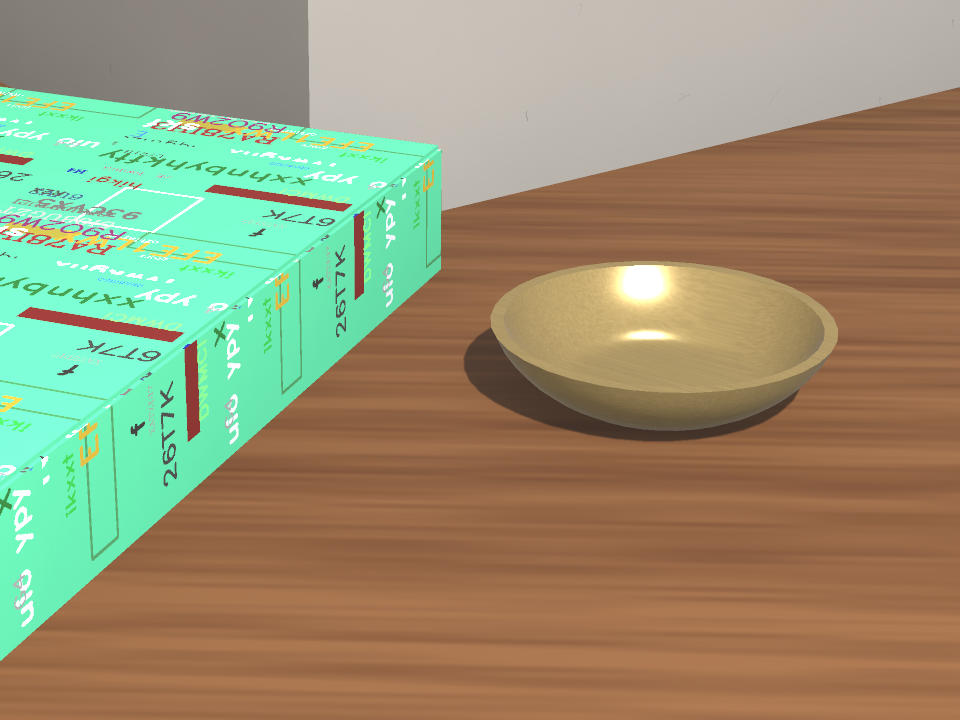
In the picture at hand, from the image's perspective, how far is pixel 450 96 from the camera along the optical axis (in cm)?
65.4

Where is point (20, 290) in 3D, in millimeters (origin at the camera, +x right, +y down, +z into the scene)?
(-98, -15, 516)

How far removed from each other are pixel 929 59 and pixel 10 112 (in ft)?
0.983

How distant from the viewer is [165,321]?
501mm

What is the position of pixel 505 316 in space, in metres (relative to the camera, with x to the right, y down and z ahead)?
(0.006, -0.010, 0.547)

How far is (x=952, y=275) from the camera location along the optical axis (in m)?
0.625

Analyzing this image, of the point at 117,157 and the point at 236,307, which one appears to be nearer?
the point at 236,307

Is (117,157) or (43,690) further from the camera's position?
(117,157)

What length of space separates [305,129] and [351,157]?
0.084 feet

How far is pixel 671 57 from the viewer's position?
0.699 m

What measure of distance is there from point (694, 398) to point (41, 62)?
1.026ft

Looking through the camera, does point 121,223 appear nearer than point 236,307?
No

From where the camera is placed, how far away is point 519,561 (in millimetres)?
477

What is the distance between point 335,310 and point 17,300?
3.23 inches

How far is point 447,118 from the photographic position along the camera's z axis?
0.656 meters

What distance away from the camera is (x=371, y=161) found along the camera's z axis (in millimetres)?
598

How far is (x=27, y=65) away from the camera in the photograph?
753mm
